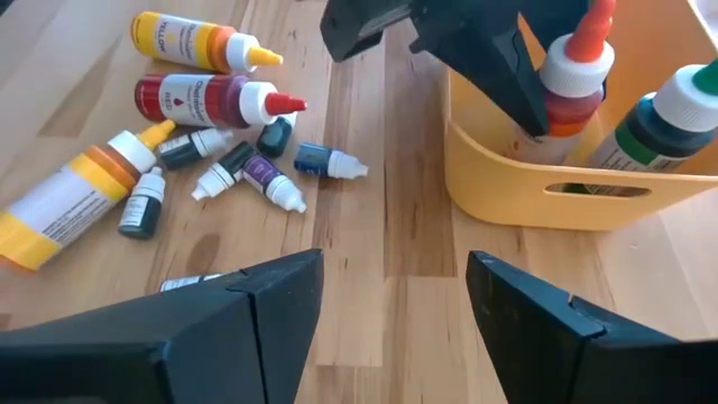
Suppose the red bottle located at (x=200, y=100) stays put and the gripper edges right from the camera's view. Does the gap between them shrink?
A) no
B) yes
A) no
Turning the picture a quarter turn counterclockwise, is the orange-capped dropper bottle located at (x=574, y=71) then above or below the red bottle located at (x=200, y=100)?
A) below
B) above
B) above
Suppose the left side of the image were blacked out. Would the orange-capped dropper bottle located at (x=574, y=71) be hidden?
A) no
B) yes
A) no
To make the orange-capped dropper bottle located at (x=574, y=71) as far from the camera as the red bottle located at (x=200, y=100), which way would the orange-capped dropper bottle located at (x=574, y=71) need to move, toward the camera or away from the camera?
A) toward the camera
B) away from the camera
B) away from the camera
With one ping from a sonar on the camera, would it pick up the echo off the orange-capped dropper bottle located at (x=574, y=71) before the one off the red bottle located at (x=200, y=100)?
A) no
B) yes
B) yes
